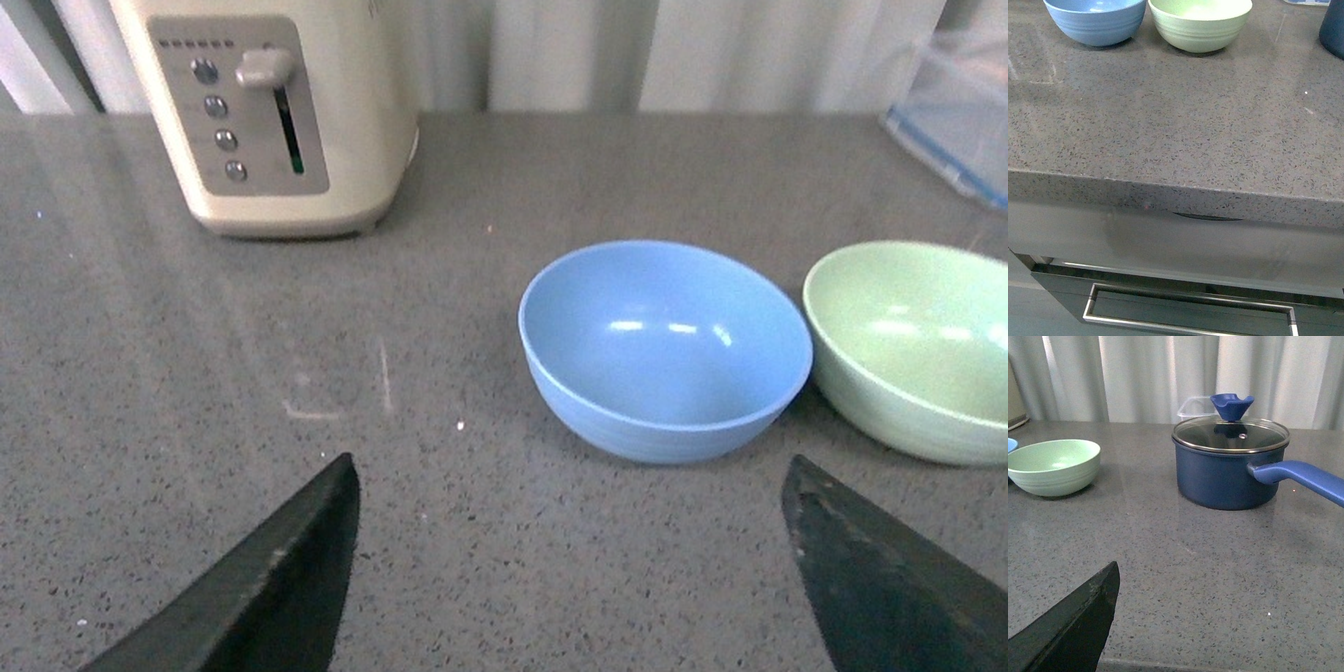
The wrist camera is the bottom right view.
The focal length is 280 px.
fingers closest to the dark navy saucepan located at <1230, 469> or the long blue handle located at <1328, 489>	the long blue handle
